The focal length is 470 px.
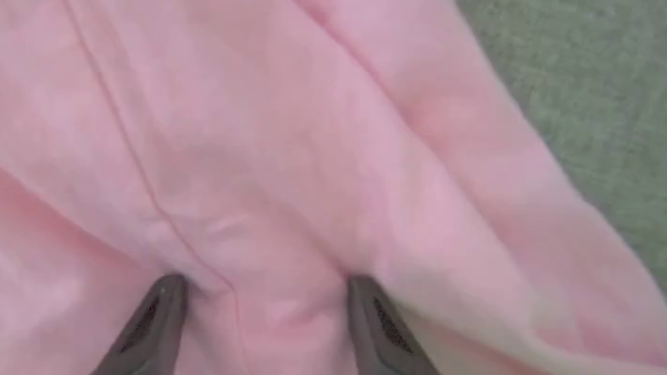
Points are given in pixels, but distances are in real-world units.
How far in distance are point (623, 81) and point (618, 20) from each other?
1.1 cm

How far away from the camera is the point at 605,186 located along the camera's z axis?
9.5 cm

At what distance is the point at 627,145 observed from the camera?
9.3 centimetres

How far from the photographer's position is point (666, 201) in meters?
0.092

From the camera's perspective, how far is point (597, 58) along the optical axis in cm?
9.3

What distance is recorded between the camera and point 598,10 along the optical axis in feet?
0.308

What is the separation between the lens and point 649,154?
92 mm

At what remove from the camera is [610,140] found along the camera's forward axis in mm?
93

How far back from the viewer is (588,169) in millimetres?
95

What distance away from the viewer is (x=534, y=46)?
0.308ft

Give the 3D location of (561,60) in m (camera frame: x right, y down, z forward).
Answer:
(0.040, -0.022, 0.093)

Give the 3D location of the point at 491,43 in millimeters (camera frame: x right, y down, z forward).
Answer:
(28, -26, 95)

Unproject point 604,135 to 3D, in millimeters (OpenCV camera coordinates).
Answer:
(49, -9, 93)
